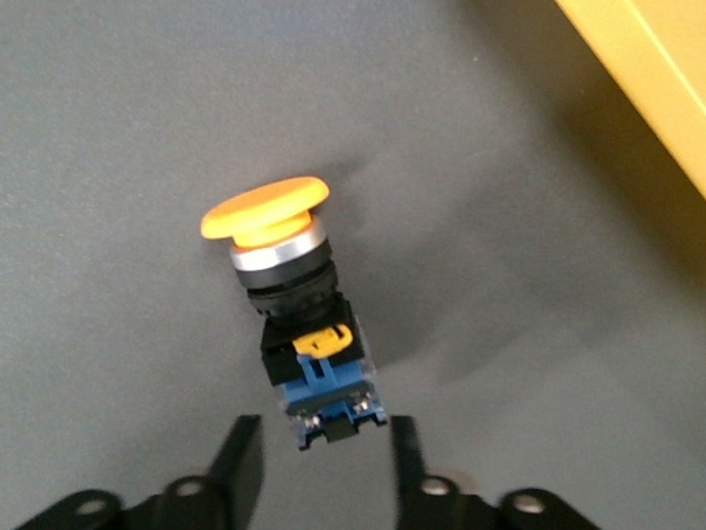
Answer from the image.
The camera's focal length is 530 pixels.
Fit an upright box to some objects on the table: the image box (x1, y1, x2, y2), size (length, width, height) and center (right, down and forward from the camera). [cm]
yellow push button switch: [201, 177, 330, 249], [3.7, 1.4, 3.3], [-2.5, -1.6, 15.7] cm

